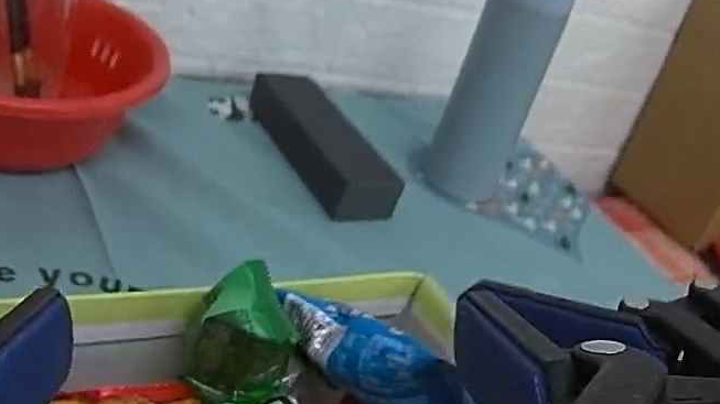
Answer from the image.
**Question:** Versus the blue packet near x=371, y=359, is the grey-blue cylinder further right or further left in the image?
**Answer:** Right

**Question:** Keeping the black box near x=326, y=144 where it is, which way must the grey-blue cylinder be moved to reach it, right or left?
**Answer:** Left

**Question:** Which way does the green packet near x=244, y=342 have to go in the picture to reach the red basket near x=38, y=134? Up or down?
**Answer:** Up

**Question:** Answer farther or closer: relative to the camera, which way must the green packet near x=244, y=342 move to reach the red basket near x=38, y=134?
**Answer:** Farther

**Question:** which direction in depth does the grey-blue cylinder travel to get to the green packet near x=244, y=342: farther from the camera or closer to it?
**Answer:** Closer

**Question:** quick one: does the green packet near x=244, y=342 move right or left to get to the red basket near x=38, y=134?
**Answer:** Left

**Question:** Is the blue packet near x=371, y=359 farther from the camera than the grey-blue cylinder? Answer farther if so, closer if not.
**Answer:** Closer

